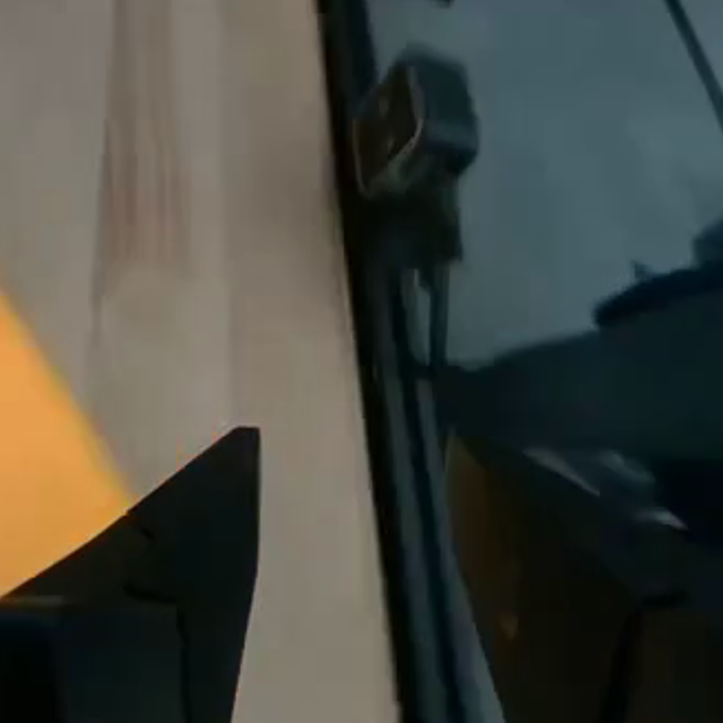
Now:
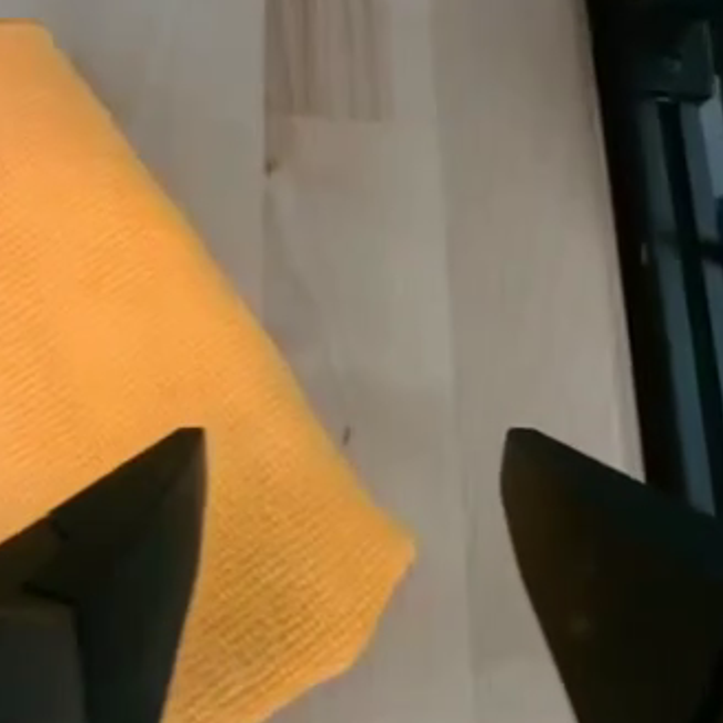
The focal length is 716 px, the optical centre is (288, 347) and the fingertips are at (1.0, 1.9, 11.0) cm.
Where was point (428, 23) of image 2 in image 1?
[222, 201]
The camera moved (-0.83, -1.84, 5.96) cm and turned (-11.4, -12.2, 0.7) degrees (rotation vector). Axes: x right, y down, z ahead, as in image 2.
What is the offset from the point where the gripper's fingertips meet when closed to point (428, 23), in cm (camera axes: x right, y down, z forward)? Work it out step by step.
Match in image 1: (222, 201)
Lens distortion: small
With the camera's turn undone = (222, 201) rotated by (11.4, 12.2, -0.7) degrees = (373, 43)
Disparity in x = 373 - 428 = -55 px
Pixels from centre = 373 - 288 = 85 px
Depth = (focal length · move right - pixels from centre · move ahead) / disparity = (716 · (-0.83) - 85 · 5.96) / (-55) = (-594.28 - 506.6) / (-55) = -1100.88 / (-55) = 20.0 cm
Right of the camera = (x - centre x) · depth / focal length = (428 - 288) · 20.0 / 716 = 3.9 cm
Down from the camera = (y - centre y) · depth / focal length = (23 - 347) · 20.0 / 716 = -9.1 cm
Offset = (right, down, depth) - fingertips = (3.9, -9.1, 20.0) - (1.0, 1.9, 11.0) = (2.9, -11.0, 9.0) cm
Between the fingers? no
